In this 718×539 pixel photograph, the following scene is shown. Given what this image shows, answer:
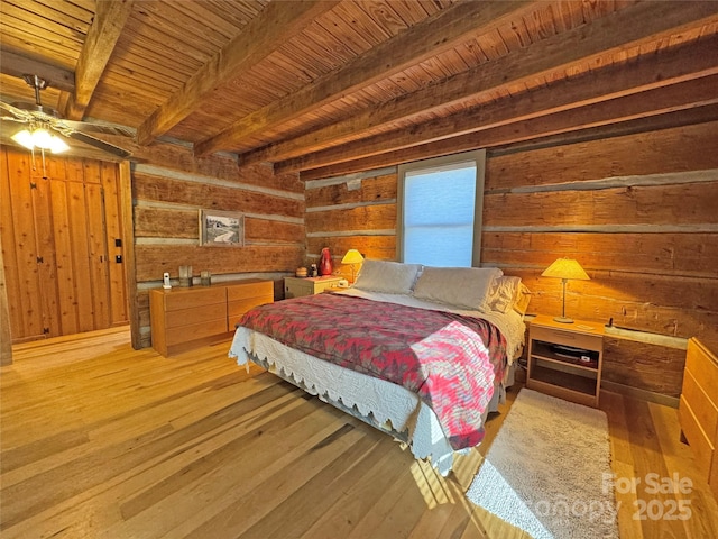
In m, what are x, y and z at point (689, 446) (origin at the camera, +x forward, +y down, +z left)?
(1.85, 1.11, -2.08)

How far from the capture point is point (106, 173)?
4125 mm

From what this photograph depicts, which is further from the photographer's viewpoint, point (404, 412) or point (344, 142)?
point (344, 142)

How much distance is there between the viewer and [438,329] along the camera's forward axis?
2027 millimetres

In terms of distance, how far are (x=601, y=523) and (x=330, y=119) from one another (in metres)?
3.36

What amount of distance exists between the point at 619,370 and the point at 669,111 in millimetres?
2092

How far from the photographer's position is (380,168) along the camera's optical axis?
158 inches

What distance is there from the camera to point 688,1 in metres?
1.29

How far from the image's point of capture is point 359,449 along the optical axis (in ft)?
6.10

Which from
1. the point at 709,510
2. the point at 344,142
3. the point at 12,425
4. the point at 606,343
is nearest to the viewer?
the point at 709,510

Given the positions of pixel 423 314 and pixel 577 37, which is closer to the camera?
pixel 577 37

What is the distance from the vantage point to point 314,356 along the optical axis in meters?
2.11

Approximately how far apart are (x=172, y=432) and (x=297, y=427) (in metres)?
0.83

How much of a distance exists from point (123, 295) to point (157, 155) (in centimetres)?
230

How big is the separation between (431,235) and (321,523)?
296cm

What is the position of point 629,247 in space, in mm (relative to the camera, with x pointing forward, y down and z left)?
(2473, -184, -2282)

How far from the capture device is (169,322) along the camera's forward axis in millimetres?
3180

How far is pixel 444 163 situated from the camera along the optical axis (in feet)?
11.0

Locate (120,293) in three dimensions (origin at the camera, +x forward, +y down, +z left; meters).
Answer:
(4.34, 0.36, 3.53)

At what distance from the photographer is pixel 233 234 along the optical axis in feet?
13.5

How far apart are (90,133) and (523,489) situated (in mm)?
4510

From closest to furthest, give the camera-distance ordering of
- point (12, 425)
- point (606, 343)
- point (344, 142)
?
point (12, 425), point (606, 343), point (344, 142)

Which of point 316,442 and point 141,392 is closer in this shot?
point 316,442
